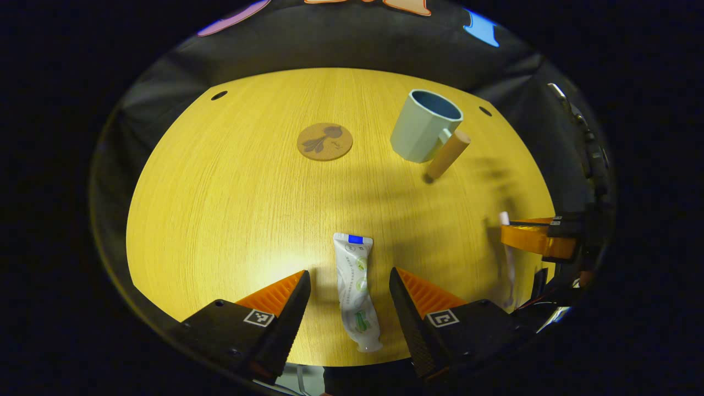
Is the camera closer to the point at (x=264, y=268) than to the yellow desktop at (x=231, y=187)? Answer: yes
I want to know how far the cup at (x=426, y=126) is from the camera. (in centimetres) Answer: 18 centimeters
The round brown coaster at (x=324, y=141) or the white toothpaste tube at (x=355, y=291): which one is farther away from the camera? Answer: the round brown coaster
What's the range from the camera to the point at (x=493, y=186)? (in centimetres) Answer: 25 centimeters
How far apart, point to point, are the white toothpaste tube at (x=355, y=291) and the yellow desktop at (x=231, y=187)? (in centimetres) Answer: 21 centimeters
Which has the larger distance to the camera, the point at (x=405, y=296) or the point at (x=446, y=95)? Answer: the point at (x=446, y=95)
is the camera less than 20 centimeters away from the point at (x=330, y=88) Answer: no
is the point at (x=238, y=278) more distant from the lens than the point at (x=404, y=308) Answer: yes
